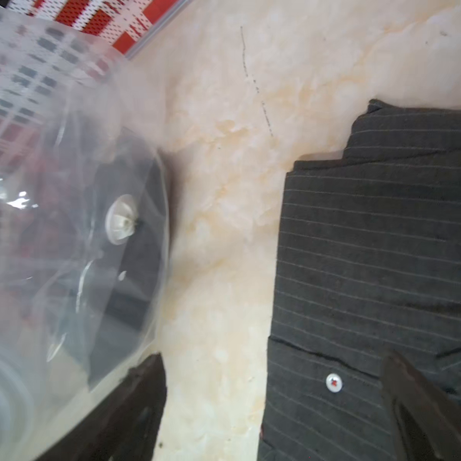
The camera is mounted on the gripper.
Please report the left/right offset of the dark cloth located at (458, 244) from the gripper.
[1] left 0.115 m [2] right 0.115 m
2

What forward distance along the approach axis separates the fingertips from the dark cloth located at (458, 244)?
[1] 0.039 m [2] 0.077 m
2

